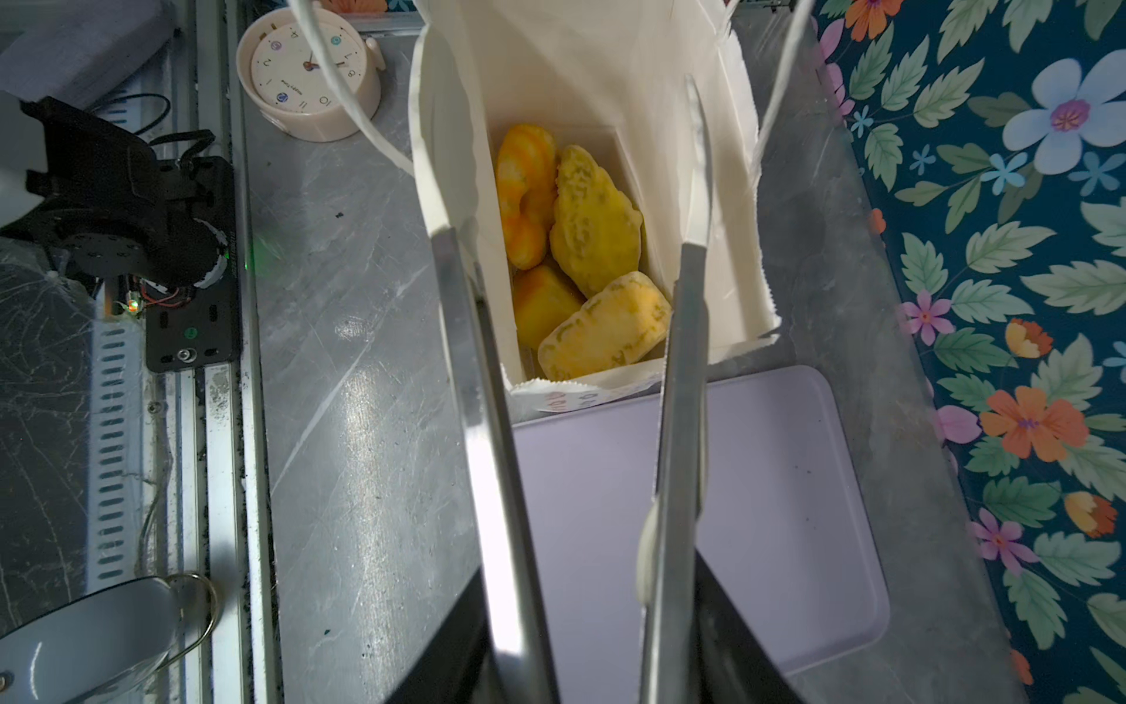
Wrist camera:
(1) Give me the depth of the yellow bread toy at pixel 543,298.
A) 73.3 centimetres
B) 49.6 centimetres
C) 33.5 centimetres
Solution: C
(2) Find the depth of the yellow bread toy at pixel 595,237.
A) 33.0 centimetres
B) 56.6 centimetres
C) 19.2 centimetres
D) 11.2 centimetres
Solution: A
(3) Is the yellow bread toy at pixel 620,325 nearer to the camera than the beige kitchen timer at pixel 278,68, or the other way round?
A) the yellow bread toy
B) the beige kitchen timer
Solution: A
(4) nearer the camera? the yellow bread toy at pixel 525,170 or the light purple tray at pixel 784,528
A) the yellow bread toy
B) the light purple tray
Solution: A
